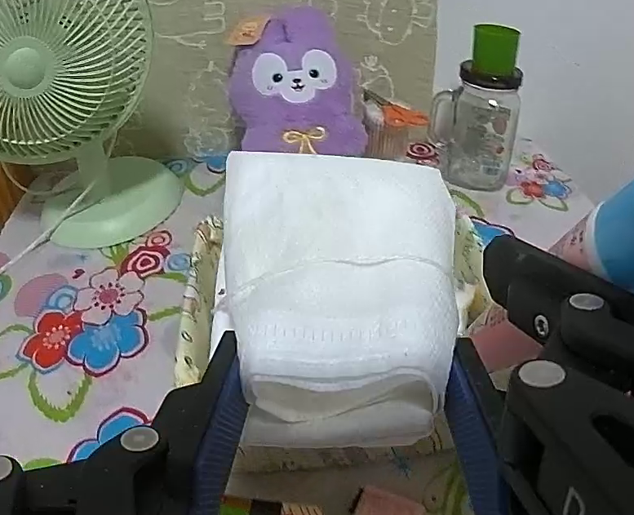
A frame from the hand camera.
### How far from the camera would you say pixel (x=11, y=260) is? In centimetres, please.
around 48 centimeters

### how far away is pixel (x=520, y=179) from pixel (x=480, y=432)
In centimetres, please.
around 57 centimeters

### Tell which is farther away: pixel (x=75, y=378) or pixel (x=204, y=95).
pixel (x=204, y=95)

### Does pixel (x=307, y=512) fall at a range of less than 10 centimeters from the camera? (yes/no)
no

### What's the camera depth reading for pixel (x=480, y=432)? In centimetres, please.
around 8 centimeters

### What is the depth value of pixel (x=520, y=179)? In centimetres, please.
around 59 centimeters

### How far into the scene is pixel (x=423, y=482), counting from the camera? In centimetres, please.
around 30 centimeters

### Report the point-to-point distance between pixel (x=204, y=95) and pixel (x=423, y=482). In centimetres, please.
around 51 centimeters

